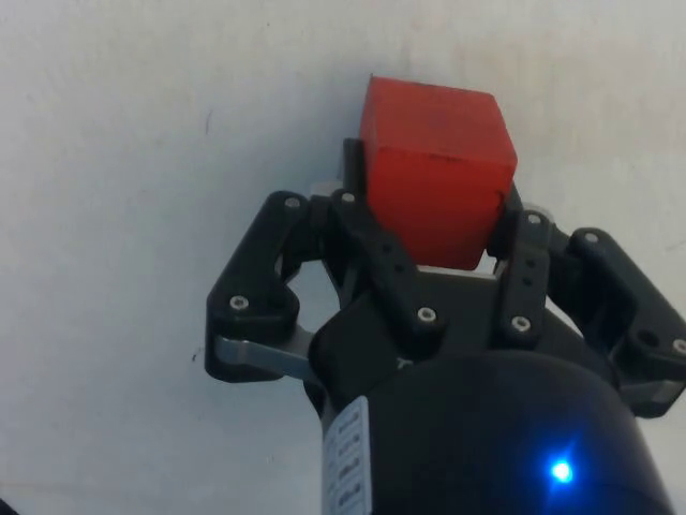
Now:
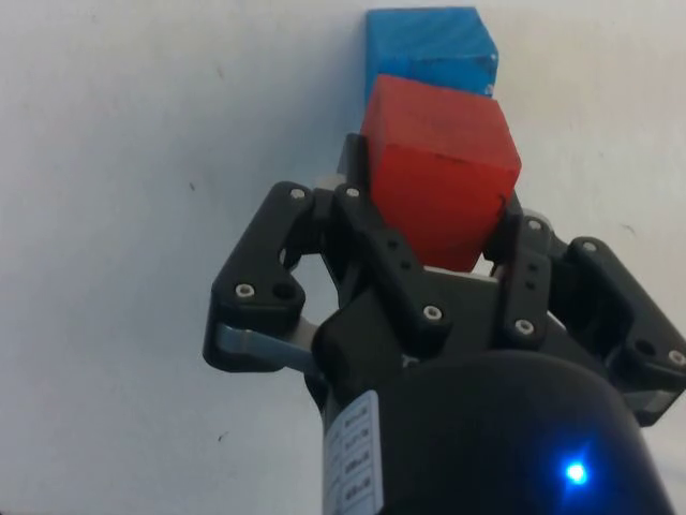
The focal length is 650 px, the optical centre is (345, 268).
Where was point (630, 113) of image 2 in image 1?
out of view
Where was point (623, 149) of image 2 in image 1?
out of view
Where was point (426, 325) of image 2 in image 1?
moved
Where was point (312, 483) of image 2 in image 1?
[313, 424]
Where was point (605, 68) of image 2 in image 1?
out of view
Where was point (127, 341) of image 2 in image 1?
[55, 210]
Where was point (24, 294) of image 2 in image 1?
out of view
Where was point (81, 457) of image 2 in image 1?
[32, 383]
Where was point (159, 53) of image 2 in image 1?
out of view
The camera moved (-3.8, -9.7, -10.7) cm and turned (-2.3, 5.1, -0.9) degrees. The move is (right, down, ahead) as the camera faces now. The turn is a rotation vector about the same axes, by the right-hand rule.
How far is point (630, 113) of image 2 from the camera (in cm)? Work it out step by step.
Match in image 1: out of view, so can't triangulate
Depth ≈ 34.1 cm
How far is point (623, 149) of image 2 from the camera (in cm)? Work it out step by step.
Match in image 1: out of view, so can't triangulate
Depth ≈ 35.6 cm
